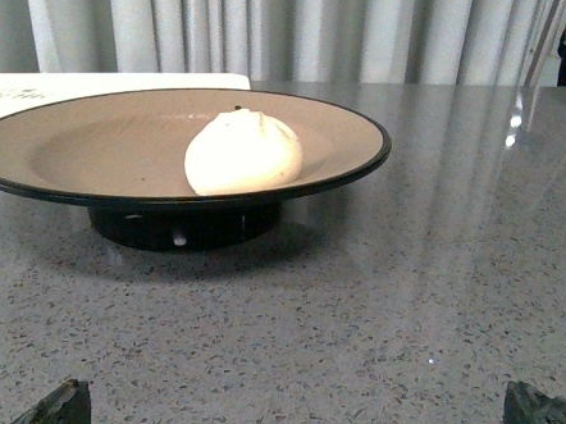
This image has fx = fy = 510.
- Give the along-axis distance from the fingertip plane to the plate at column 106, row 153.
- 24.0 cm
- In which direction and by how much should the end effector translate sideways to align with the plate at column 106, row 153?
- Left by 9.5 cm
